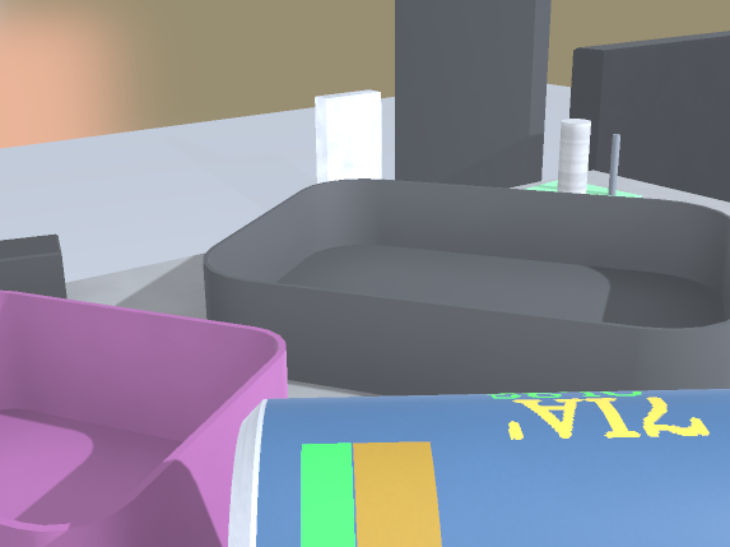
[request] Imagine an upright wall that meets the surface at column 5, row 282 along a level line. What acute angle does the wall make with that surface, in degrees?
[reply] 0°
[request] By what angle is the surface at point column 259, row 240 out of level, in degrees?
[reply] 90°
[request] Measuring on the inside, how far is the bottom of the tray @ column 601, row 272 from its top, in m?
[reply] 0.036 m
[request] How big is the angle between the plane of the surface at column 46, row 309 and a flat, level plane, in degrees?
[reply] 90°
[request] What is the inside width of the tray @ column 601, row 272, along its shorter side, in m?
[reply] 0.158 m
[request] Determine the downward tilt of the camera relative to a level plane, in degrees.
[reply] 20°
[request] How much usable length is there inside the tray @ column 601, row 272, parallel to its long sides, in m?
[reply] 0.200 m
